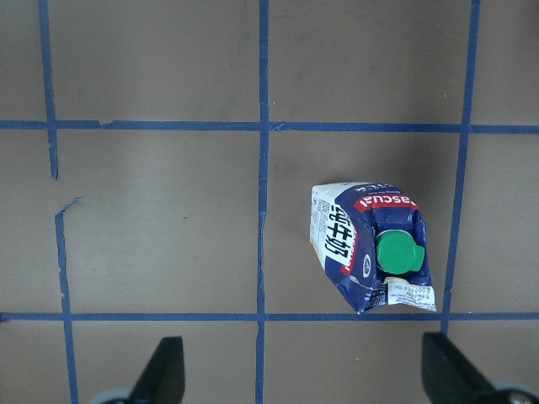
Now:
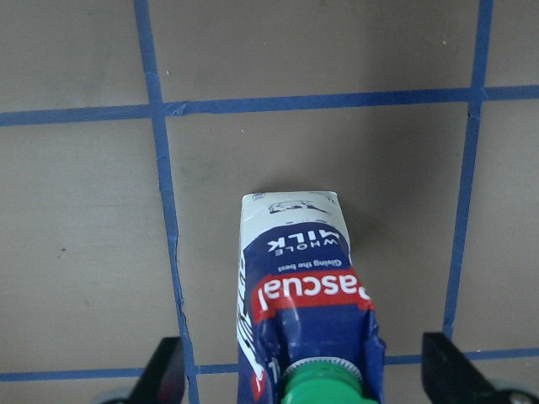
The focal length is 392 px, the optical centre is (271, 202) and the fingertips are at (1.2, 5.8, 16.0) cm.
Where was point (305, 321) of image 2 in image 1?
[386, 213]
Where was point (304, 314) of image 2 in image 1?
[385, 210]
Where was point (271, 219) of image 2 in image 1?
[348, 185]
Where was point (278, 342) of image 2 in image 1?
[373, 222]
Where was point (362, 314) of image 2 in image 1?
[413, 211]
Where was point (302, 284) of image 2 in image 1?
[382, 198]
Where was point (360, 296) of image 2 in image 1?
[411, 204]
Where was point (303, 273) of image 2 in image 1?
[382, 194]
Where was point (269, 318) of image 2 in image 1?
[367, 211]
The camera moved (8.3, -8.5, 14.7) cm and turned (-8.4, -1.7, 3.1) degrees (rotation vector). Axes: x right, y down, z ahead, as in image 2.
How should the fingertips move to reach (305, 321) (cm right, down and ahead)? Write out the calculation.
Same point in image 1: (386, 213)
Lens distortion: small
With the camera's turn undone = (386, 213) rotated by (8.4, 1.7, -3.1) degrees = (399, 148)
Shift in y = 148 - 321 = -173 px
Pixels from centre = 148 - 202 = -54 px
Depth = (focal length × move down - pixels from centre × move ahead) / shift = (392 × (-8.5) - (-54) × 14.7) / (-173) = (-3332 - (-793.8)) / (-173) = -2538.2 / (-173) = 14.7 cm
Right of the camera = (x - centre x) × depth / focal length = (305 - 271) × 14.7 / 392 = 1.3 cm
Down from the camera = (y - centre y) × depth / focal length = (321 - 202) × 14.7 / 392 = 4.5 cm
From the fingertips = (right, down, depth) - fingertips = (1.3, 4.5, 14.7) - (1.2, 5.8, 16.0) = (0.1, -1.3, -1.3) cm
Would closing now pinch that exact spot? maybe
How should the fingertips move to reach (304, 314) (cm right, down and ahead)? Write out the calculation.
Same point in image 1: (385, 210)
Lens distortion: small
With the camera's turn undone = (385, 210) rotated by (8.4, 1.7, -3.1) degrees = (398, 145)
Shift in y = 145 - 314 = -169 px
Pixels from centre = 145 - 202 = -57 px
Depth = (focal length × move down - pixels from centre × move ahead) / shift = (392 × (-8.5) - (-57) × 14.7) / (-169) = (-3332 - (-837.9)) / (-169) = -2494.1 / (-169) = 14.8 cm
Right of the camera = (x - centre x) × depth / focal length = (304 - 271) × 14.8 / 392 = 1.2 cm
Down from the camera = (y - centre y) × depth / focal length = (314 - 202) × 14.8 / 392 = 4.2 cm
From the fingertips = (right, down, depth) - fingertips = (1.2, 4.2, 14.8) - (1.2, 5.8, 16.0) = (0.0, -1.6, -1.2) cm
Would closing now pinch that exact spot? maybe
